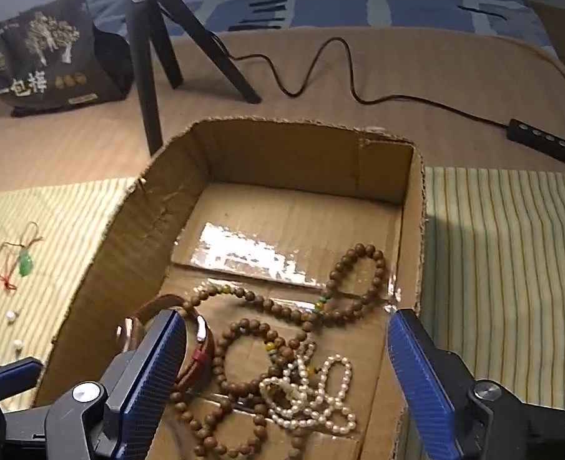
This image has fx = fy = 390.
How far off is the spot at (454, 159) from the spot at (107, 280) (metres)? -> Approx. 0.274 metres
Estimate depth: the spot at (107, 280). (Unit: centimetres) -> Approx. 21.6 centimetres
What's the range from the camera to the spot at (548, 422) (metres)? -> Approx. 0.063 metres
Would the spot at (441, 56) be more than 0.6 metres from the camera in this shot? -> No
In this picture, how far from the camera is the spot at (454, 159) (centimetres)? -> Approx. 29.1 centimetres
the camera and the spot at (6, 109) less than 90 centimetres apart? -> Yes
